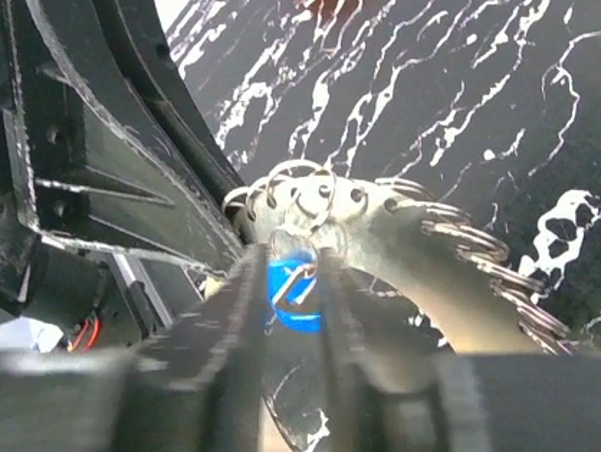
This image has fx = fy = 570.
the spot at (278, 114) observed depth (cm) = 45.4
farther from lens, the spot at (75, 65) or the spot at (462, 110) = spot at (462, 110)
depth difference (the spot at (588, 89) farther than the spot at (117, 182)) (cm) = 9.9
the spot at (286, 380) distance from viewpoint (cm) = 34.5
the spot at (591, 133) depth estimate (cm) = 28.2
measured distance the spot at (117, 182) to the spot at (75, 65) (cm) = 4.4
